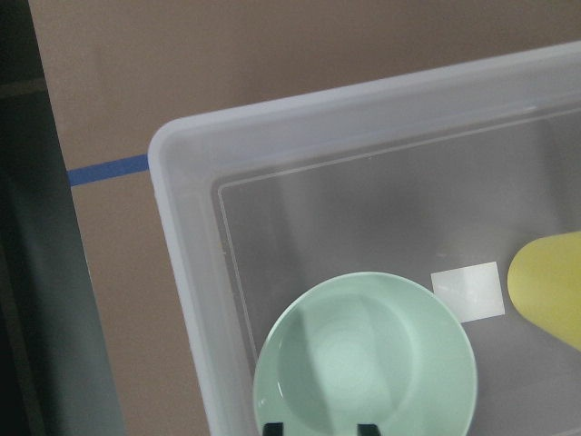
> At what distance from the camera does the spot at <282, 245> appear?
27 cm
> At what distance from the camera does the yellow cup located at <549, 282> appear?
23 cm
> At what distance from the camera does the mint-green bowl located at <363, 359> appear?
27 cm
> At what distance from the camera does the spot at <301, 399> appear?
26 cm
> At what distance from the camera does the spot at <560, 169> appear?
28 cm
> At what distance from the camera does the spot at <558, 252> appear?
23 cm
